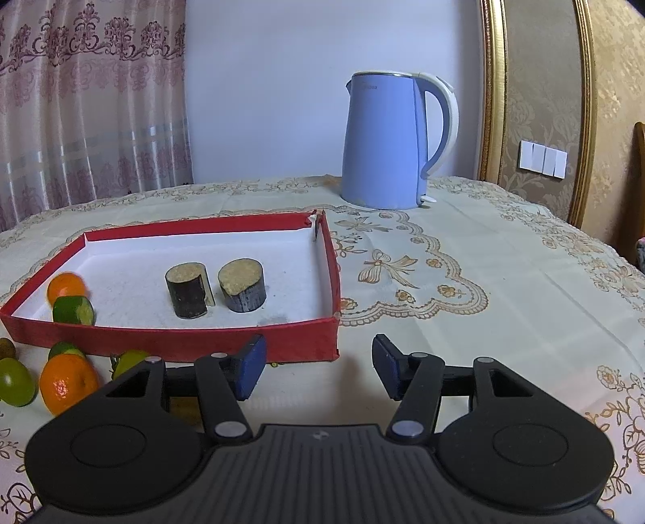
Prompt: From where this photo was taken, how far away is pixel (306, 90), in cm?
Response: approx. 100.2 cm

Prompt: Determine whether pixel (394, 208) is positioned farther from the camera than pixel (229, 67). True or false?
Response: false

Prompt: What's the spatial distance between pixel (79, 323) and pixel (516, 140), in cm?
Response: approx. 105.4 cm

Prompt: Checking: how far is pixel (516, 140) from my camera right now, in cm?
Response: approx. 72.0 cm

Prompt: the depth at pixel (345, 344), in cm?
Response: approx. 20.3 cm

Prompt: Pixel (84, 131) is how far from the camera, in cm?
Response: approx. 73.6 cm

